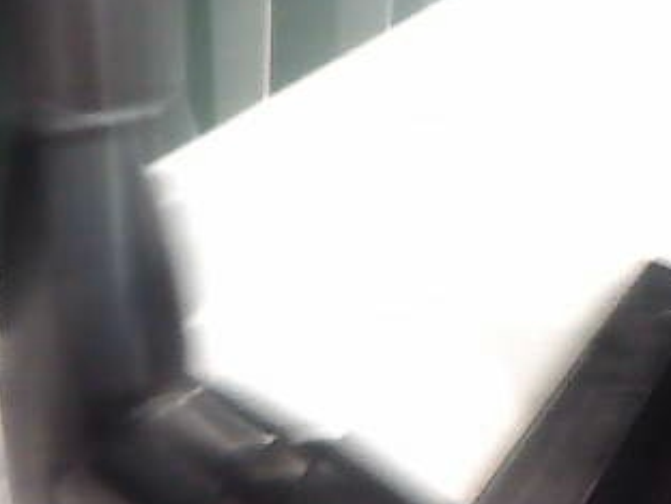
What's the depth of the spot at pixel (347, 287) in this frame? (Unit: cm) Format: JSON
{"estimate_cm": 35.1}
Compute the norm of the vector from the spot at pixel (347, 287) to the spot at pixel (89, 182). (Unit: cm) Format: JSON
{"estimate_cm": 20.9}
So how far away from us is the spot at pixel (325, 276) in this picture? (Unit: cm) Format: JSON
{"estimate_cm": 35.5}
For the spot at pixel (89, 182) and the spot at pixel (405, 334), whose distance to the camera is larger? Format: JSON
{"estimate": "spot at pixel (405, 334)"}
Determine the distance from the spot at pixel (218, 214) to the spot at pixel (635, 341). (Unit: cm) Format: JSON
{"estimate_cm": 14.8}
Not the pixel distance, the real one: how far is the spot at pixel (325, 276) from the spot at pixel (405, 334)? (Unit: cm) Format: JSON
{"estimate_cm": 4.0}
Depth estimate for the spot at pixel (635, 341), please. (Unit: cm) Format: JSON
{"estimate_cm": 33.1}
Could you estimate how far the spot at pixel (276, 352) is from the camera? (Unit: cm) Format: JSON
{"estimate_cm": 32.1}
